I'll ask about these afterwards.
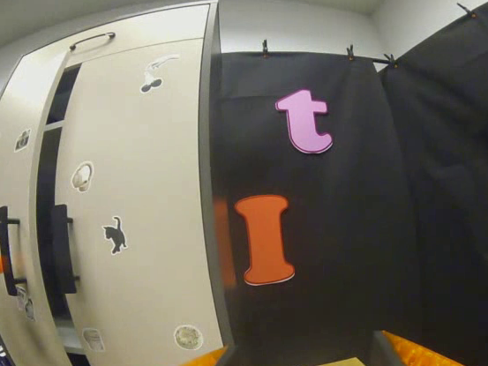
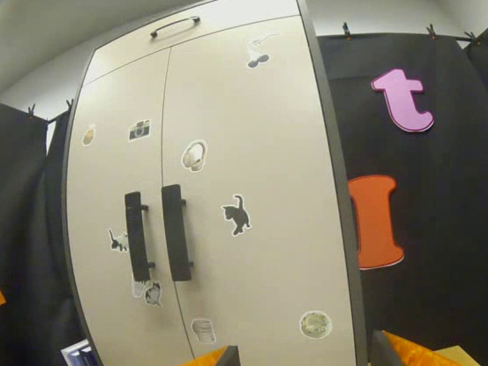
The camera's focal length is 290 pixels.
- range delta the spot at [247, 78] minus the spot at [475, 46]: -321 millimeters
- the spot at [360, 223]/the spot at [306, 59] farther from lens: the spot at [360, 223]
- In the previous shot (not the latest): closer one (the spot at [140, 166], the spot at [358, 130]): the spot at [140, 166]
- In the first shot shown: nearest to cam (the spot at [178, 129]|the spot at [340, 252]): the spot at [178, 129]
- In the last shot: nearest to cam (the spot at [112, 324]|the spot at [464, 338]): the spot at [112, 324]
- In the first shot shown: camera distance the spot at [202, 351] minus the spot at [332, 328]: -481 millimeters
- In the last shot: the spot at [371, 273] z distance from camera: 772 millimeters
